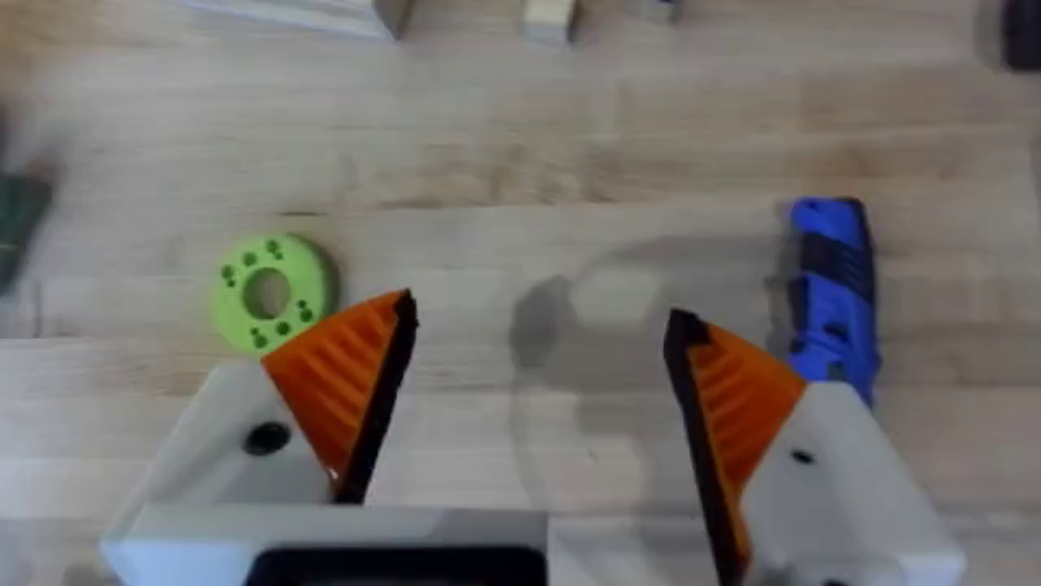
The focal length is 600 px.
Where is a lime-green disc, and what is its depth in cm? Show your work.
Location: (254, 331)
Edges: (213, 323), (319, 256)
Size in the image = √((319 - 213)² + (323 - 256)²) = 125 px
Physical size ≈ 9.2 cm
Distance = focal length × physical size / size in the image = 600 × 9.2 / 125 = 44.2 cm
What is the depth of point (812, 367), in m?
0.371
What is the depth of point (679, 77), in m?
0.426
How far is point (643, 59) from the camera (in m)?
0.429
